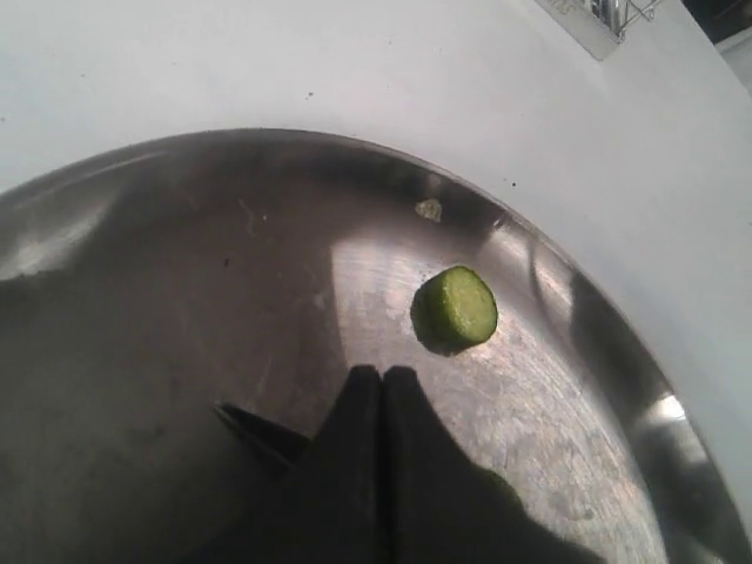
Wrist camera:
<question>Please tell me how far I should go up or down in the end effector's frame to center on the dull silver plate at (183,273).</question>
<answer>up by 22mm</answer>
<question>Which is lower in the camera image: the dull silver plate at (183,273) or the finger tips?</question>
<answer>the finger tips</answer>
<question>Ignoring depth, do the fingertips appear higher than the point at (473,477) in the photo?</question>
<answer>yes</answer>
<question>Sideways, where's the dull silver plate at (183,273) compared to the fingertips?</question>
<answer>left by 45mm</answer>
